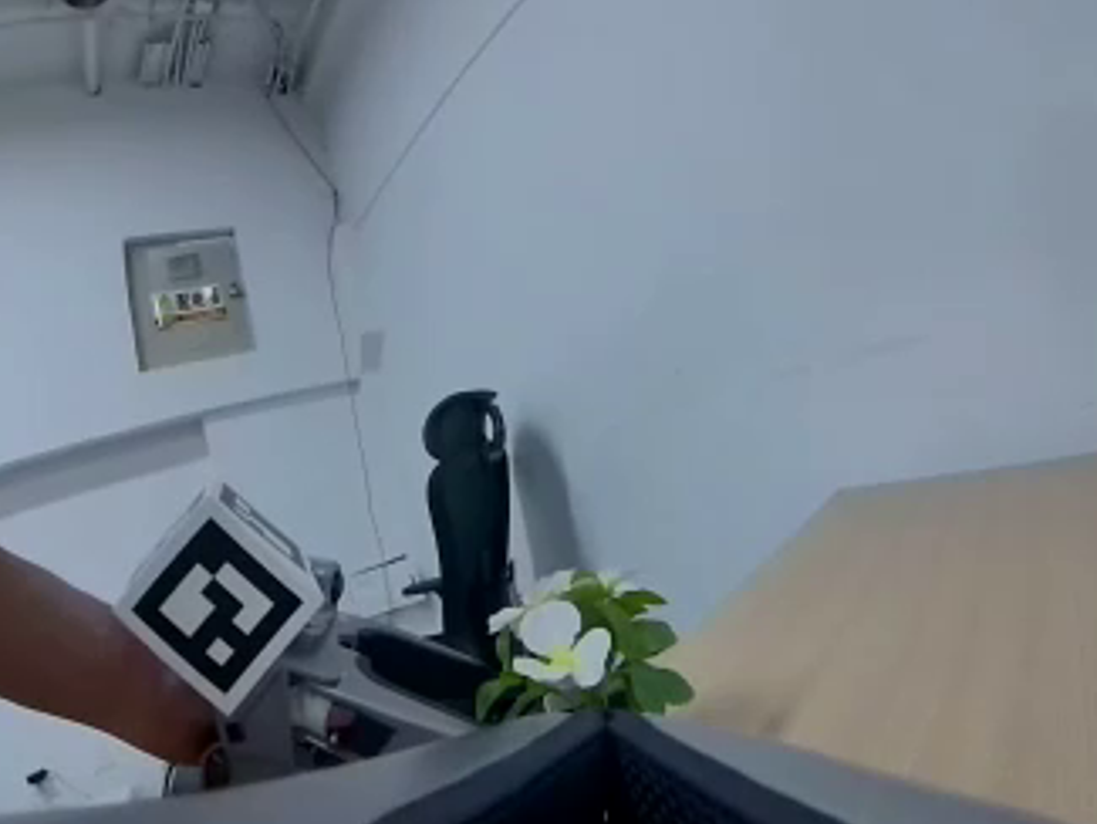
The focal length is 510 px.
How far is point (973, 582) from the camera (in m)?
0.385
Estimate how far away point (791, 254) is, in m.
0.815
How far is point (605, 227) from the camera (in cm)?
106.0
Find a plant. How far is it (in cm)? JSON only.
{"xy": [582, 643], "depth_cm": 26.1}
